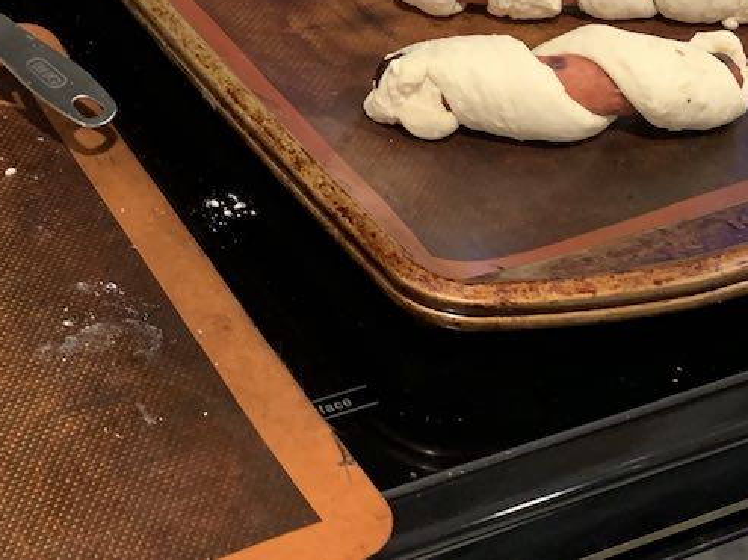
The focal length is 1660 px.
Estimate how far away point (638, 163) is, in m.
0.688
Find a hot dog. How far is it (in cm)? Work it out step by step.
Pixel: (587, 82)
Opposite edges: (378, 73), (741, 82)
Apparent size = √((741 − 378)² + (82 − 73)²) = 363 px
Physical size ≈ 14.8 cm
Distance = focal length × physical size / apparent size = 1660 × 14.8 / 363 = 67.7 cm
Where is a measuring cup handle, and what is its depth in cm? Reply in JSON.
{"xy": [27, 58], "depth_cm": 66.4}
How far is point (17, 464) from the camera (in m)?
0.558
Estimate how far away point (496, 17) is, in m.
0.754
